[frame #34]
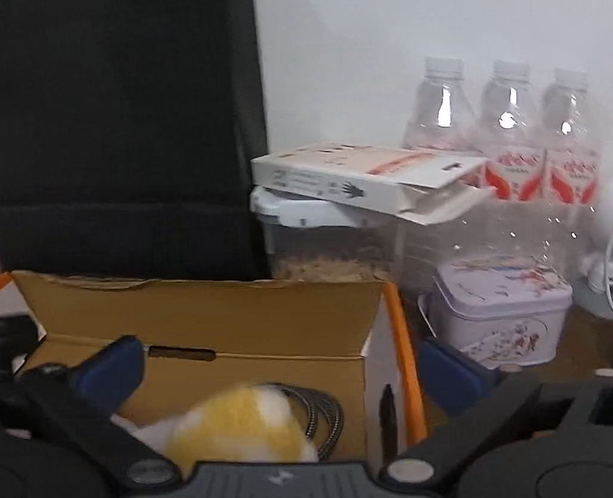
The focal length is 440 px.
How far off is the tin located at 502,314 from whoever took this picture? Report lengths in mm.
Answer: 296 mm
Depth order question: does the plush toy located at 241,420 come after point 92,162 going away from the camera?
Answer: no
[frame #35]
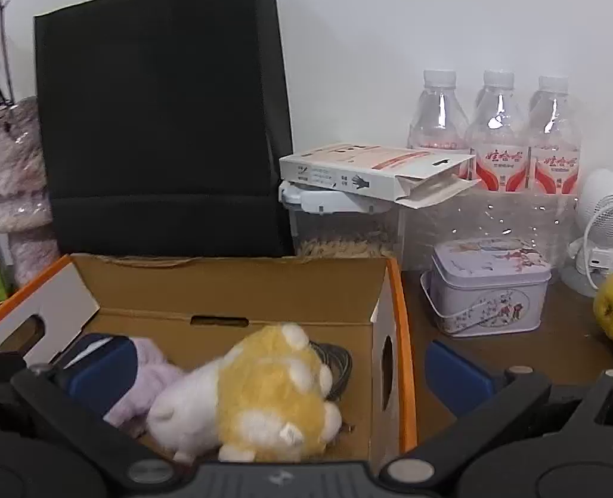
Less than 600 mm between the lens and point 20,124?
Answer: yes
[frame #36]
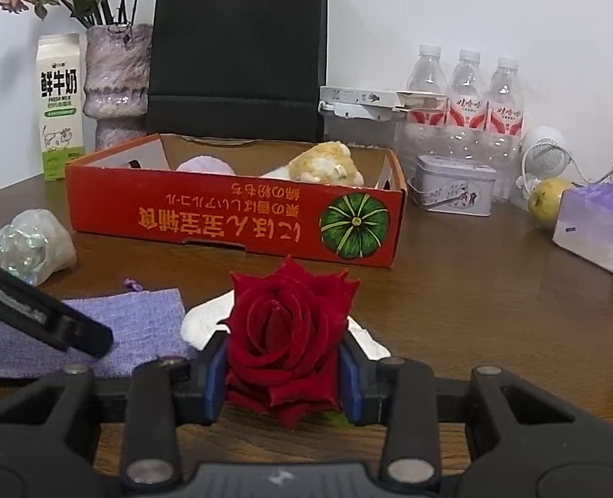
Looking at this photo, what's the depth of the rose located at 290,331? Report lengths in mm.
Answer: 129 mm
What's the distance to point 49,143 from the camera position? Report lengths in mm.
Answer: 594 mm
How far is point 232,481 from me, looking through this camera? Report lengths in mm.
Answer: 55 mm
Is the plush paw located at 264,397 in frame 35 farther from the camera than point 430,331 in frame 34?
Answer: no
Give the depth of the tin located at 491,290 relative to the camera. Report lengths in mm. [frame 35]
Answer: 360 mm
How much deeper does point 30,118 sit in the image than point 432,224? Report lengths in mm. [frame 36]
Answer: 252 mm
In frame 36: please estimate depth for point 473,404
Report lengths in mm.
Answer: 86 mm
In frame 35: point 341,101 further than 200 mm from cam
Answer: yes
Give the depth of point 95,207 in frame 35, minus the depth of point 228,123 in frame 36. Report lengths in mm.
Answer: -183 mm
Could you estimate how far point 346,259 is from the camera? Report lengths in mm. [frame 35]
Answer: 384 mm
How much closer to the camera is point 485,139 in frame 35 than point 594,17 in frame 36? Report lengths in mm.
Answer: 140 mm
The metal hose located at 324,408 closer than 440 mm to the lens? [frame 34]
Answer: yes
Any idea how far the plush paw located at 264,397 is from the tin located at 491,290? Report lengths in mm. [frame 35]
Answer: 243 mm
